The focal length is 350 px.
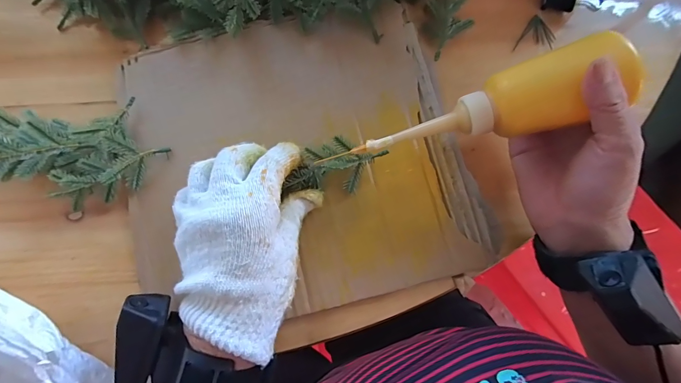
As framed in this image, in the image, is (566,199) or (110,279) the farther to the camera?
(110,279)

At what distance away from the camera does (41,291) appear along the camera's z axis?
273 millimetres

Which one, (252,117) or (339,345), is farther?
(339,345)

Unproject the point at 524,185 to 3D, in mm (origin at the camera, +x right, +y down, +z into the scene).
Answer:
(141, -5, 279)

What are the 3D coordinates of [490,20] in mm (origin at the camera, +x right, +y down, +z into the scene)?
(147, -167, 349)

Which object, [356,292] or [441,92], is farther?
[441,92]

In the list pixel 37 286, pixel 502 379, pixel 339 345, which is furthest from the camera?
pixel 339 345

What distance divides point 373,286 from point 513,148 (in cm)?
15.9

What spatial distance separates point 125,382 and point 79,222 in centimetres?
13.8

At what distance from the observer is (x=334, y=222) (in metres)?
0.29

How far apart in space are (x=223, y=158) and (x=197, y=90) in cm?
9.7

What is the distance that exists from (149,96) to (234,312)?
205mm

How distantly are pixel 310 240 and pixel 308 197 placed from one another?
0.04 m

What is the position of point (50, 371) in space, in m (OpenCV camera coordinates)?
(-0.195, 0.121, 0.231)

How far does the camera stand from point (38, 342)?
0.23 meters

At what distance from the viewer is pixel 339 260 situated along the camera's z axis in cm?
28.3

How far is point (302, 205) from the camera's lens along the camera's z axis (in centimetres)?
26.8

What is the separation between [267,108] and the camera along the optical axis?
0.30 meters

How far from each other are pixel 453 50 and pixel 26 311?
0.40m

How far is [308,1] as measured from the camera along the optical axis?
0.30 metres

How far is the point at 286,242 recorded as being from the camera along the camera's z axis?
0.24 metres

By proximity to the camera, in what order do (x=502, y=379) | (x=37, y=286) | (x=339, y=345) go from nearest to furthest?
(x=502, y=379), (x=37, y=286), (x=339, y=345)

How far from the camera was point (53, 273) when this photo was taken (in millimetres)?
276
